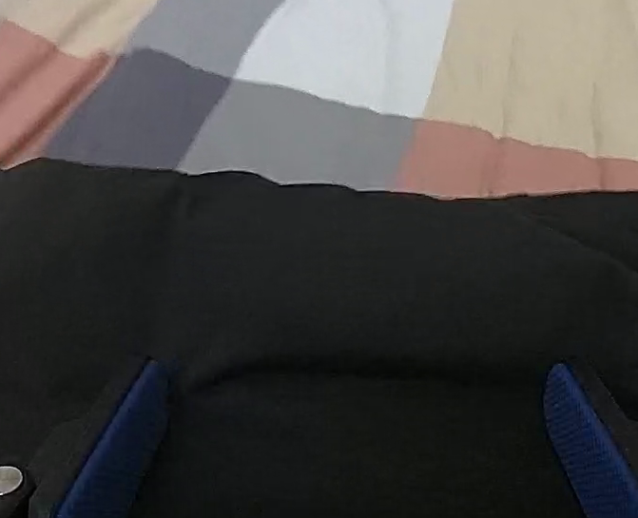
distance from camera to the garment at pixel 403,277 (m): 0.13
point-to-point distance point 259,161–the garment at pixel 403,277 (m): 0.28
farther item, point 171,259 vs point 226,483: point 171,259
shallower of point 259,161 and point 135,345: point 135,345
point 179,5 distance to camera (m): 0.51
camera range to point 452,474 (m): 0.11
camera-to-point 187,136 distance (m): 0.42
